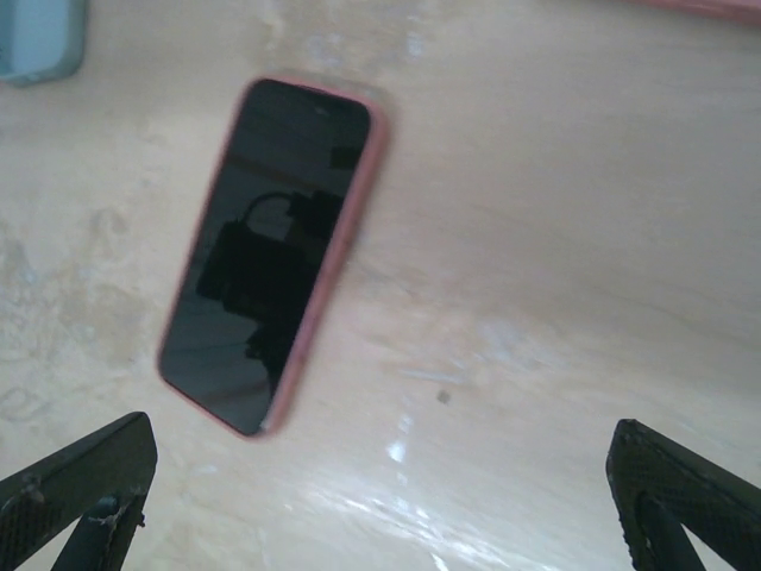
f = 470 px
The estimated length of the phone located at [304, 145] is 148mm.
